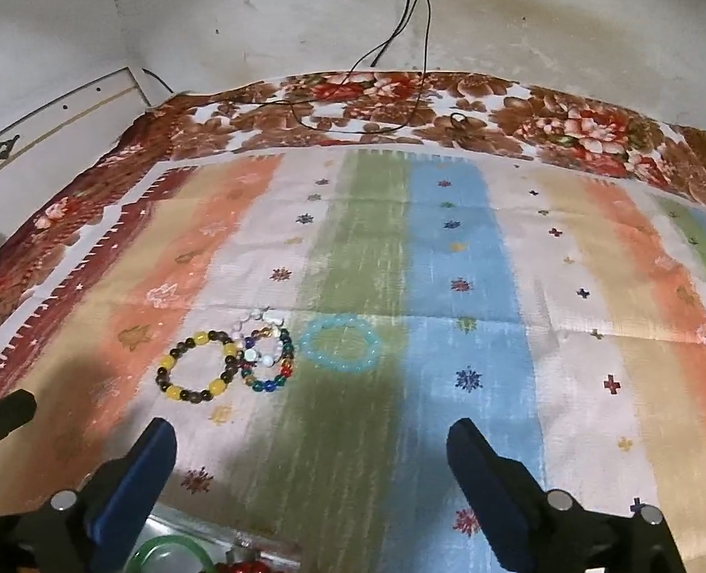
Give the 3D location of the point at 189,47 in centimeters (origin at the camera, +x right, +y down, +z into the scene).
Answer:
(-49.9, -80.7, 94.1)

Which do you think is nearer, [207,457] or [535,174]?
[207,457]

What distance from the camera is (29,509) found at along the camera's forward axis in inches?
6.80

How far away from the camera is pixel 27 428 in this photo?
0.237 metres

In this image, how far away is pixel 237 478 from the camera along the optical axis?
228mm

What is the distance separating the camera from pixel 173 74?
1.009 metres

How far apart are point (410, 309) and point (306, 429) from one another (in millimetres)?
153

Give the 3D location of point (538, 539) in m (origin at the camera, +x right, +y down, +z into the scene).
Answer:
(0.042, 0.052, 0.059)

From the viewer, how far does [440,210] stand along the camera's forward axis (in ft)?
1.594

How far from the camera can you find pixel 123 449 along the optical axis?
9.22 inches

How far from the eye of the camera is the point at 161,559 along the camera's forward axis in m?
0.172

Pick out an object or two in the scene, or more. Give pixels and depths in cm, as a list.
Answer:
- striped bedspread [583,358]: 29.1 cm

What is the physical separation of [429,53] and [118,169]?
859 mm

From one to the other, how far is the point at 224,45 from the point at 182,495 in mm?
1200

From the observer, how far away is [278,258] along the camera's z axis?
1.386 ft

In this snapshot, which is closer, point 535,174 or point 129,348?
point 129,348

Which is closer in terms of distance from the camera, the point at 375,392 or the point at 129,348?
the point at 375,392

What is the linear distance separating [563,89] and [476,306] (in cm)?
89.6
